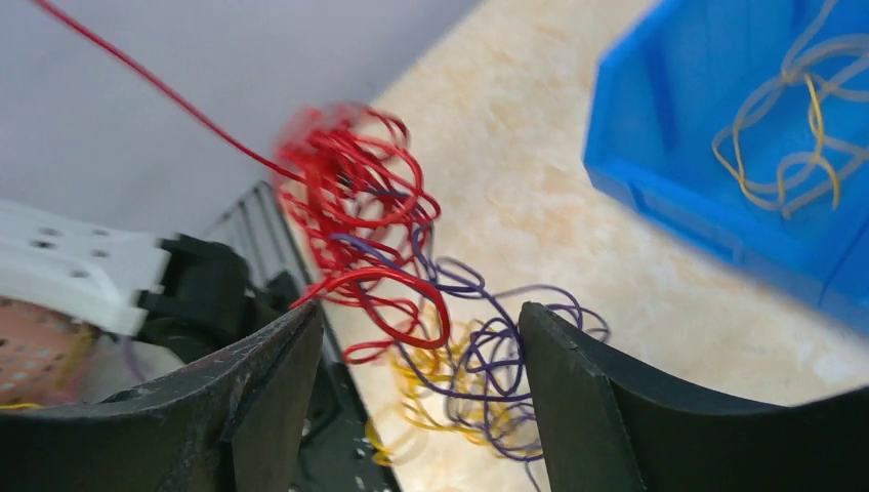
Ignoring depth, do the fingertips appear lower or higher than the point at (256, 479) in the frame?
Higher
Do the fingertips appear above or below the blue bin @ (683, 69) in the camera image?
Below
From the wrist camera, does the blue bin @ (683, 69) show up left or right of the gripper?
Right
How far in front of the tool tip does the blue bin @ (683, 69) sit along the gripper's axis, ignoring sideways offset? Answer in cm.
About 19.7 centimeters
